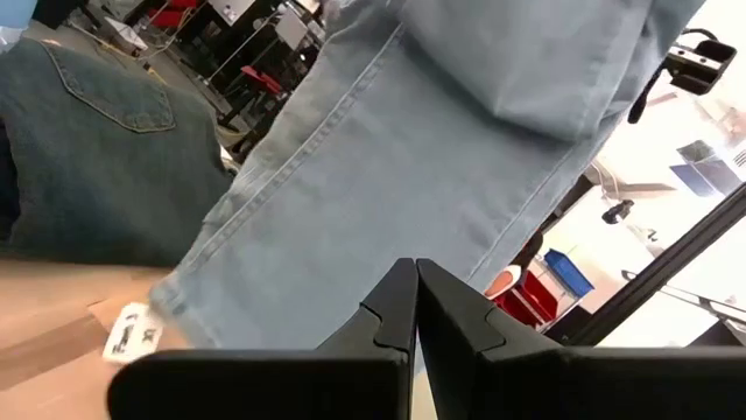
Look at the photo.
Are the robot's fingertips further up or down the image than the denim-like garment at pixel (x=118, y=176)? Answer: Down
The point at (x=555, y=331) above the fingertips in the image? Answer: No
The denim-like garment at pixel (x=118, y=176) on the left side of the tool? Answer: Yes
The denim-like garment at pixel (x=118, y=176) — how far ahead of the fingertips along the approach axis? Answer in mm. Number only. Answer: 249
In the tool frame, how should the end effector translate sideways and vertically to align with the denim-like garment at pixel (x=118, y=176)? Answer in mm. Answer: left: 257, then down: 33
